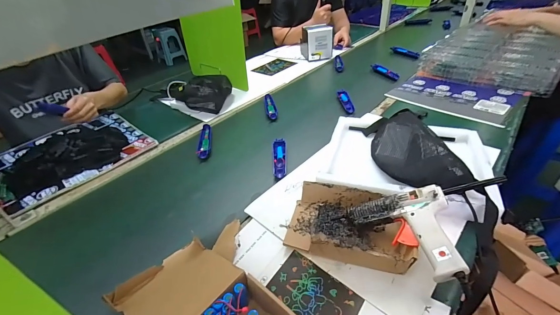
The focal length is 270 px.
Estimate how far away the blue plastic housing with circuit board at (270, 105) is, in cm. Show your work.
Endpoints: (269, 94), (273, 121)
Actual size ~ 10.1 cm
Size in the image = sqrt((273 - 269)**2 + (121 - 94)**2) = 27 px
Distance = focal length * actual size / size in the image = 270 * 10.1 / 27 = 101.0 cm
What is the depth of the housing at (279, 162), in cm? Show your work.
Endpoints: (279, 139), (280, 179)
Actual size ~ 11.2 cm
Size in the image = sqrt((280 - 279)**2 + (179 - 139)**2) = 40 px
Distance = focal length * actual size / size in the image = 270 * 11.2 / 40 = 75.6 cm
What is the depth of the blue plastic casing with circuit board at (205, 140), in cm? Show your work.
Endpoints: (209, 124), (202, 160)
Actual size ~ 11.4 cm
Size in the image = sqrt((209 - 202)**2 + (160 - 124)**2) = 37 px
Distance = focal length * actual size / size in the image = 270 * 11.4 / 37 = 83.2 cm
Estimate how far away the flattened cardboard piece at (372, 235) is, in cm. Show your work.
Endpoints: (288, 224), (417, 252)
Actual size ~ 25.5 cm
Size in the image = sqrt((417 - 288)**2 + (252 - 224)**2) = 132 px
Distance = focal length * actual size / size in the image = 270 * 25.5 / 132 = 52.2 cm
